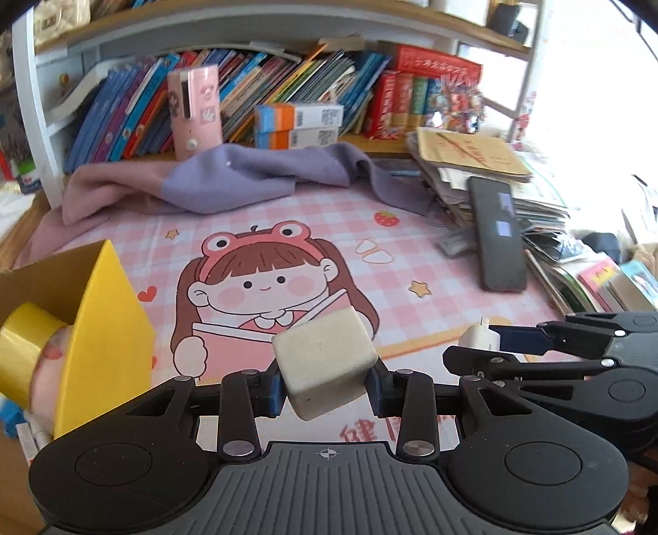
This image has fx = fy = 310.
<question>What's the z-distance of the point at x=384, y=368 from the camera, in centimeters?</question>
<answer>Roughly 11.4 cm</answer>
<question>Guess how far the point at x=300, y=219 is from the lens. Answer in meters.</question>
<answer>Roughly 0.424 m</answer>
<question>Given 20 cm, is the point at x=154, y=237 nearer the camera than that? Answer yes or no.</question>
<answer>No</answer>
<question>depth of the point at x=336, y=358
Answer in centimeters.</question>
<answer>Roughly 11.7 cm</answer>
